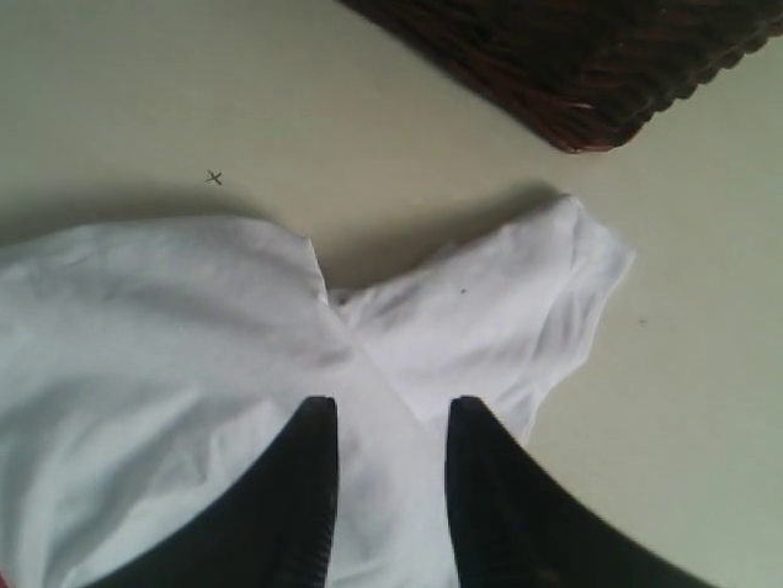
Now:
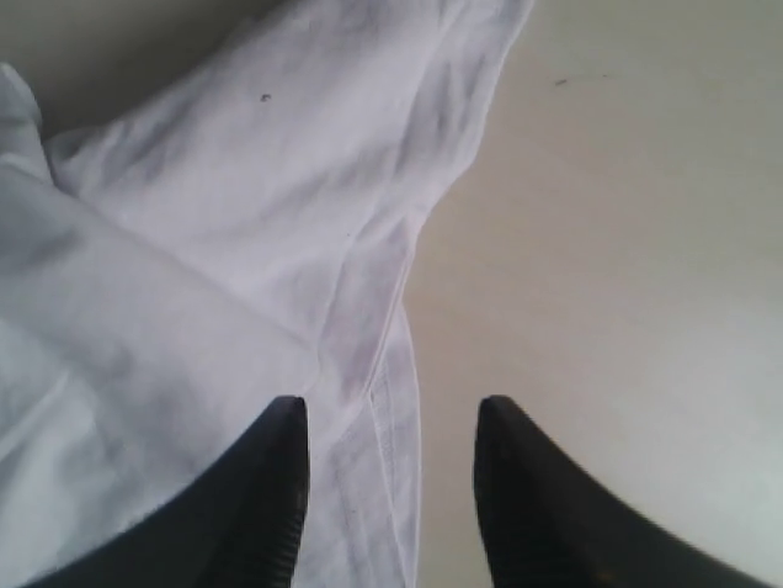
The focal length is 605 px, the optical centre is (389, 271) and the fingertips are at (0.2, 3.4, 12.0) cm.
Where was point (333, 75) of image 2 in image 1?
[504, 286]
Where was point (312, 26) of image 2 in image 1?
[495, 254]
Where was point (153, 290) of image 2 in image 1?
[380, 400]
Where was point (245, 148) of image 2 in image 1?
[445, 320]
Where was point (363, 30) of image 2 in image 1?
[525, 262]
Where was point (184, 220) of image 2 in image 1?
[399, 359]
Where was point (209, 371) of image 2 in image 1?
[399, 470]
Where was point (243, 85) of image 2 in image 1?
[451, 281]
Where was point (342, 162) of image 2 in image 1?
[500, 342]
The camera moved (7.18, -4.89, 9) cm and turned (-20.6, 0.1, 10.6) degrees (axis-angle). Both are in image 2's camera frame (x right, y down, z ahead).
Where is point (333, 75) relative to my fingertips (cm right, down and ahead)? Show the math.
In image 1: (504, 286)
Lens distortion: small
Corrected for the turn = (504, 286) rotated by (20.6, -0.1, -10.6) degrees = (490, 38)
Shift in x = 490 - 333 = 157 px
Pixels from centre = 490 - 389 = 101 px
Depth = (focal length * move right - pixels from centre * move ahead) / shift = (605 * 7.18 - 101 * 9) / 157 = (4343.9 - 909) / 157 = 3434.9 / 157 = 21.9 cm
Right of the camera = (x - centre x) * depth / focal length = (333 - 389) * 21.9 / 605 = -2.0 cm
Down from the camera = (y - centre y) * depth / focal length = (75 - 271) * 21.9 / 605 = -7.1 cm
Offset = (right, down, depth) - fingertips = (-2.0, -7.1, 21.9) - (0.2, 3.4, 12.0) = (-2.2, -10.5, 9.9) cm
Between the fingers? no
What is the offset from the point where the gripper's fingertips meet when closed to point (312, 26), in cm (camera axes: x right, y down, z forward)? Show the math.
In image 1: (495, 254)
Lens distortion: small
Corrected for the turn = (495, 254) rotated by (20.6, -0.1, -10.6) degrees = (476, 4)
Shift in x = 476 - 312 = 164 px
Pixels from centre = 476 - 389 = 87 px
Depth = (focal length * move right - pixels from centre * move ahead) / shift = (605 * 7.18 - 87 * 9) / 164 = (4343.9 - 783) / 164 = 3560.9 / 164 = 21.7 cm
Right of the camera = (x - centre x) * depth / focal length = (312 - 389) * 21.7 / 605 = -2.8 cm
Down from the camera = (y - centre y) * depth / focal length = (26 - 271) * 21.7 / 605 = -8.8 cm
Offset = (right, down, depth) - fingertips = (-2.8, -8.8, 21.7) - (0.2, 3.4, 12.0) = (-3.0, -12.2, 9.7) cm
Between the fingers? no
